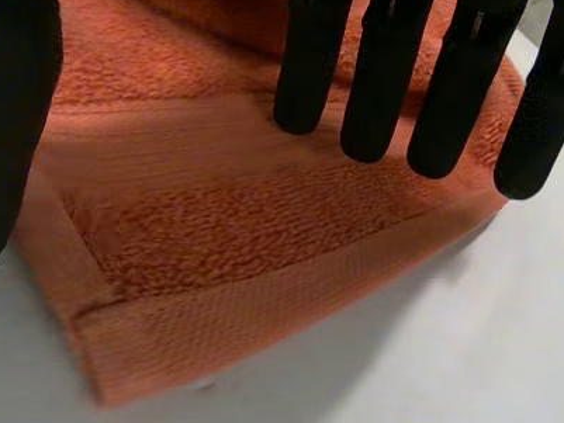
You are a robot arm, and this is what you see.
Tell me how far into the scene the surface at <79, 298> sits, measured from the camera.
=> Approx. 4 inches
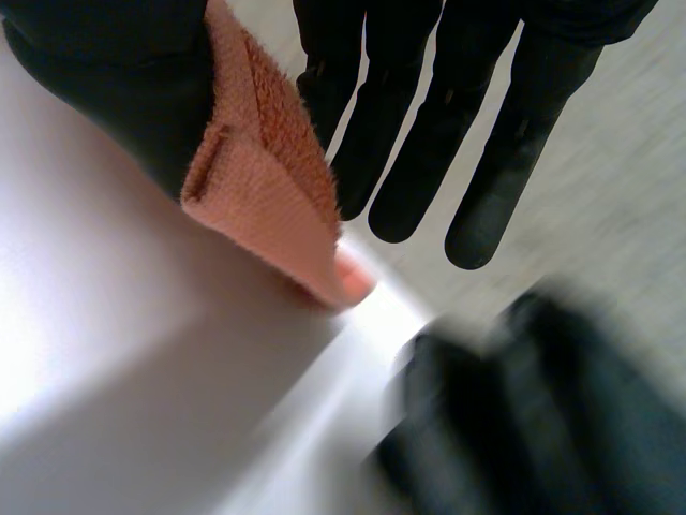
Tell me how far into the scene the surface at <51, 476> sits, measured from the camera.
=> Approx. 7 inches
